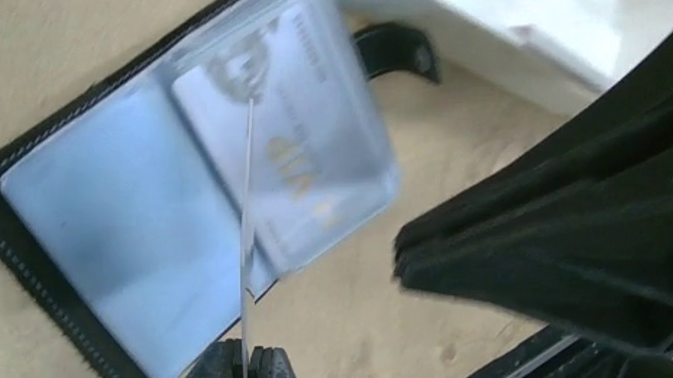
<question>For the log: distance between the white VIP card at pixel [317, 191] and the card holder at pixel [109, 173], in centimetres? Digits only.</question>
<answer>8.0</answer>
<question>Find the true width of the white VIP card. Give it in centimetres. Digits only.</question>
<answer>5.8</answer>
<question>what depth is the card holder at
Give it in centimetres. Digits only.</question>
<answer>19.7</answer>
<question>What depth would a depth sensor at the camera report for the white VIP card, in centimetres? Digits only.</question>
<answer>23.9</answer>
